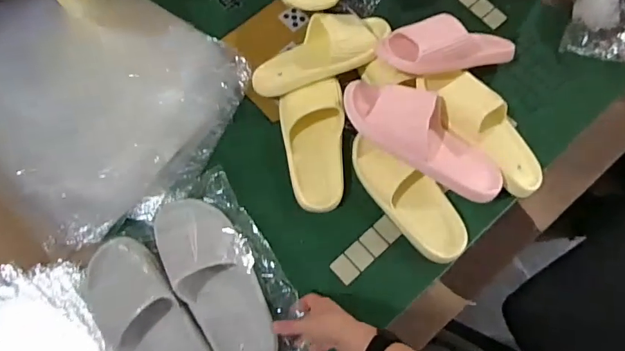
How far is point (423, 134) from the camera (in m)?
0.619
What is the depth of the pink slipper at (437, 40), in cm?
70.7
